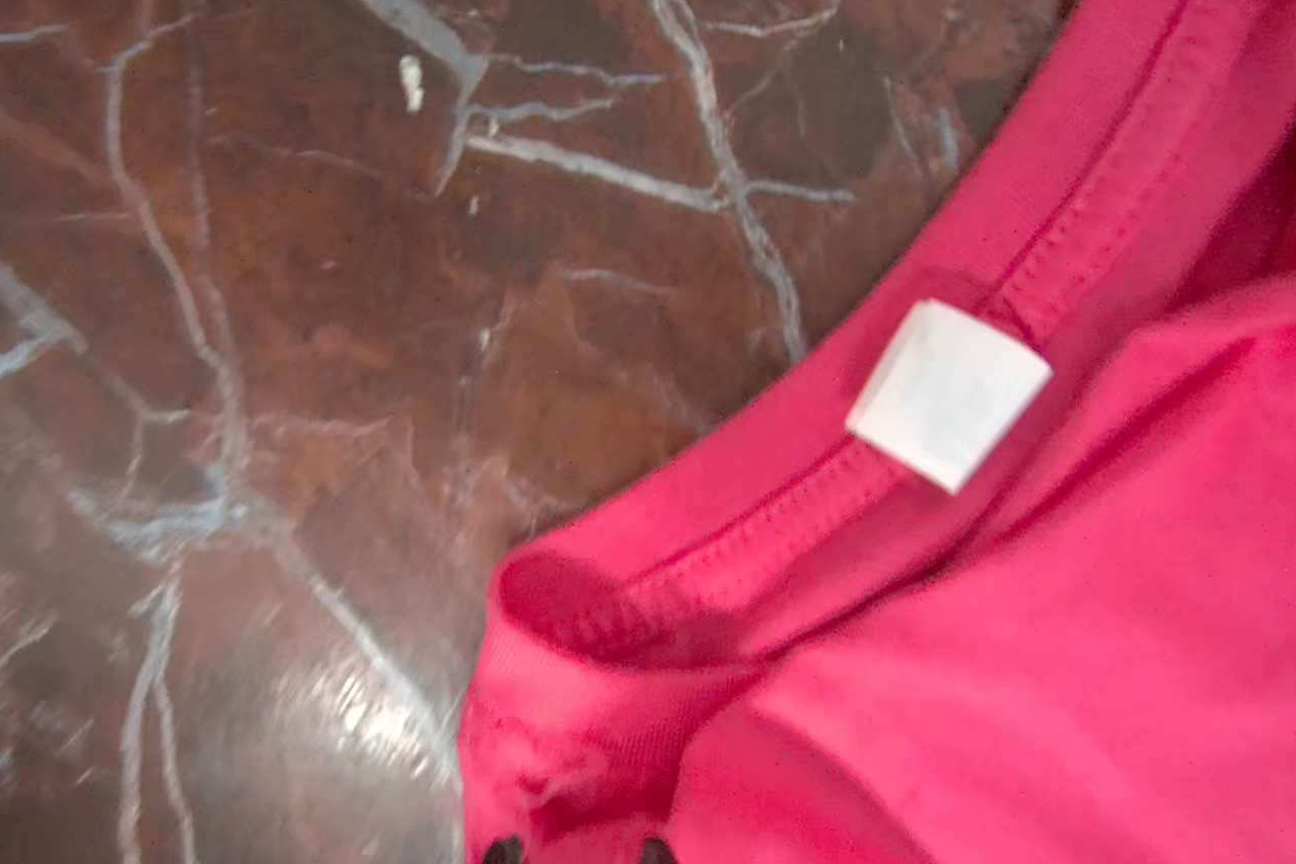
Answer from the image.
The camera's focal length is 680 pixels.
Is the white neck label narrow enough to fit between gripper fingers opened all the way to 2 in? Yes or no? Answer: yes
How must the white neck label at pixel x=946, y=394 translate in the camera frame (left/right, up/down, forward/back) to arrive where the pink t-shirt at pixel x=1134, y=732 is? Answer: 1.6 in right, then 2.3 in down, then 0.4 in forward
